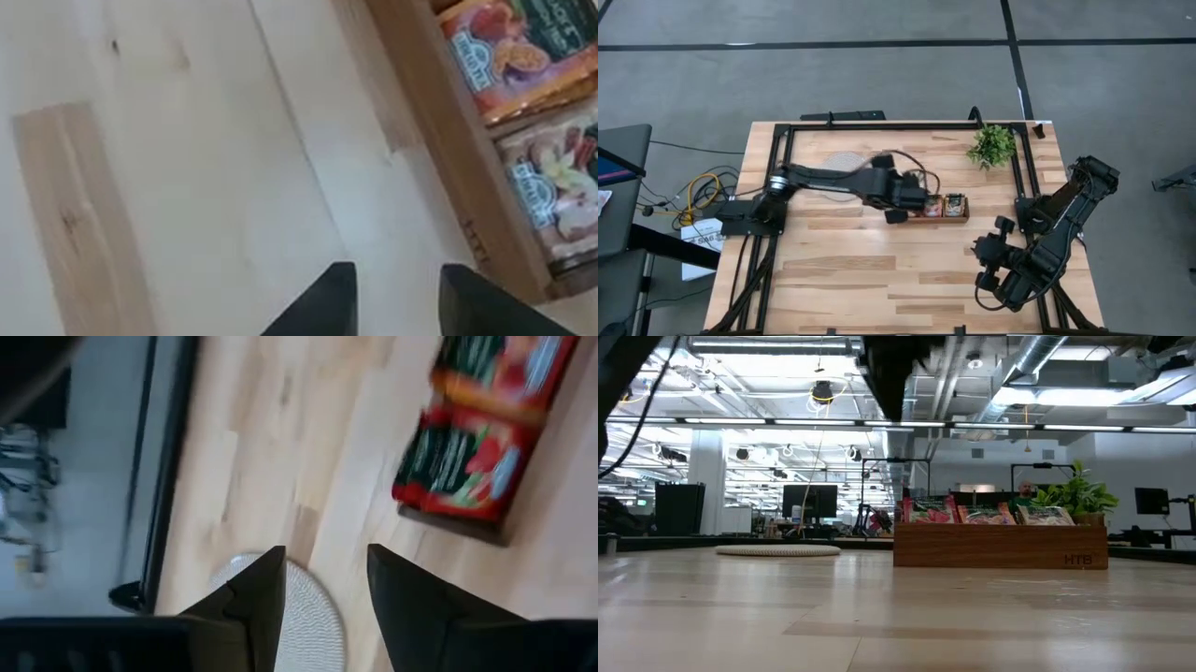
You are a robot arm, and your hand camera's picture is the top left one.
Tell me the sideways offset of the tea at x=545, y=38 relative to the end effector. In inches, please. Best guess: 3.4 in right.
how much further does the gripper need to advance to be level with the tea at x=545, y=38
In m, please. Approx. 0.203 m.
